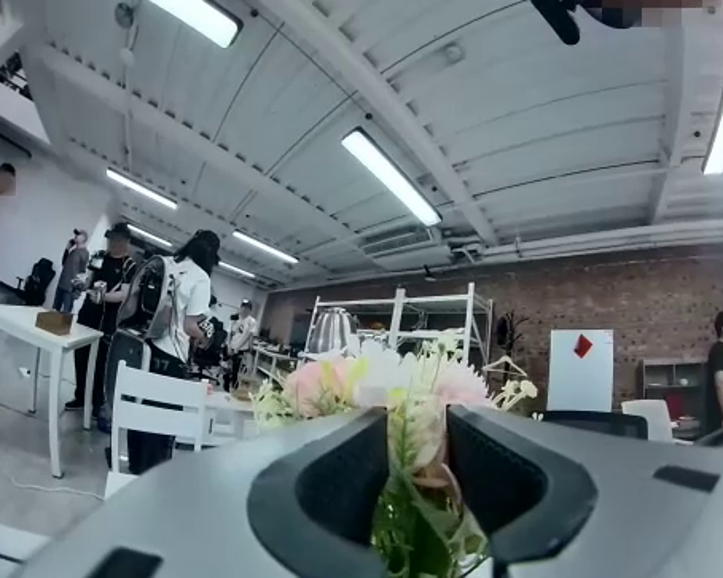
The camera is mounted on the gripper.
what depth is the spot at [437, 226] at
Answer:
From the lens, the spot at [437, 226] is about 9.7 ft away.
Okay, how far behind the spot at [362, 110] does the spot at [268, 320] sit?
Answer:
How much farther the spot at [268, 320] is than the spot at [362, 110] from the camera: 12.2 ft.
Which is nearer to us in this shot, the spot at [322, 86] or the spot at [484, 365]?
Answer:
The nearer to the camera, of the spot at [322, 86] and the spot at [484, 365], is the spot at [322, 86].
